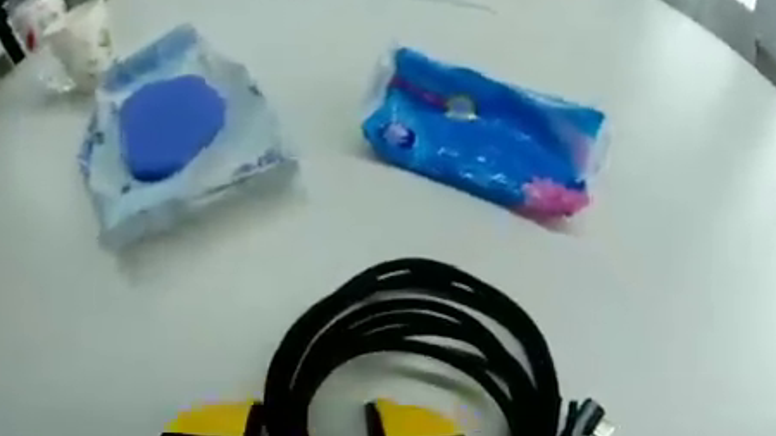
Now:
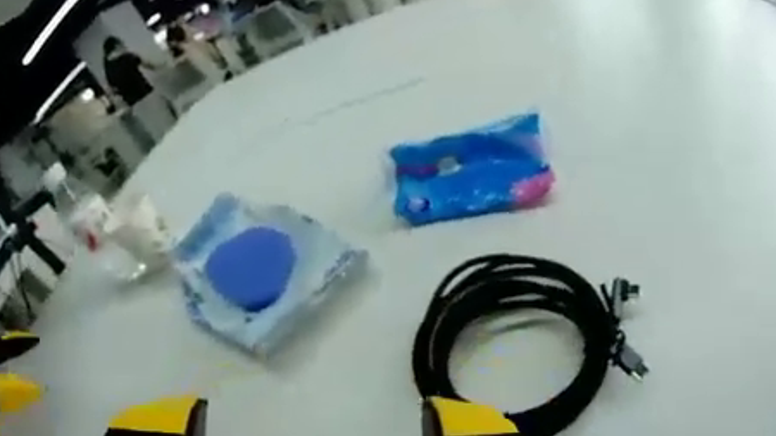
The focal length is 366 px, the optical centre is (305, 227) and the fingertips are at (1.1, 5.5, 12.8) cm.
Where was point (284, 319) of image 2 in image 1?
[158, 208]
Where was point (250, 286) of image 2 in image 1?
[153, 147]
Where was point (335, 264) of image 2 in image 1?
[254, 162]
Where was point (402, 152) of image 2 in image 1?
[411, 61]
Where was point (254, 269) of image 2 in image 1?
[169, 127]
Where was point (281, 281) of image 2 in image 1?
[188, 156]
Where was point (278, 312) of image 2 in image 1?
[158, 195]
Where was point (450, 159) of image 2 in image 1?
[467, 103]
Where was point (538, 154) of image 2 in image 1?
[580, 162]
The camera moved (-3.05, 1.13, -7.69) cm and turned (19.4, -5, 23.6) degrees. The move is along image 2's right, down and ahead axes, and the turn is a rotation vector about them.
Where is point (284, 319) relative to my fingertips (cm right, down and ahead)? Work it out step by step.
Match in image 1: (158, 208)
Lens distortion: small
Corrected for the turn = (158, 208) rotated by (-19.4, 5, -23.6) degrees = (216, 388)
Disparity in y = 388 - 319 = 69 px
Pixels from centre = 388 - 227 = 161 px
Depth = (focal length * move down - pixels from centre * move ahead) / disparity = (366 * 1.13 - 161 * (-7.69)) / 69 = (413.58 - (-1238.09)) / 69 = 1651.67 / 69 = 23.9 cm
Right of the camera: about -1.4 cm
Down from the camera: about 6.2 cm
Offset = (right, down, depth) - fingertips = (-1.4, 6.2, 23.9) - (1.1, 5.5, 12.8) = (-2.5, 0.7, 11.1) cm
Would the fingertips close on that exact spot? no
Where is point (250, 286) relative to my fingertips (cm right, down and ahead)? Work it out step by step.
Match in image 1: (153, 147)
Lens distortion: too large to triangulate
Depth by eye: about 29.3 cm
Right of the camera: about -4.4 cm
Down from the camera: about 4.9 cm
Offset = (right, down, depth) - fingertips = (-4.4, 4.9, 29.3) - (1.1, 5.5, 12.8) = (-5.5, -0.6, 16.5) cm
Would the fingertips close on that exact spot? no
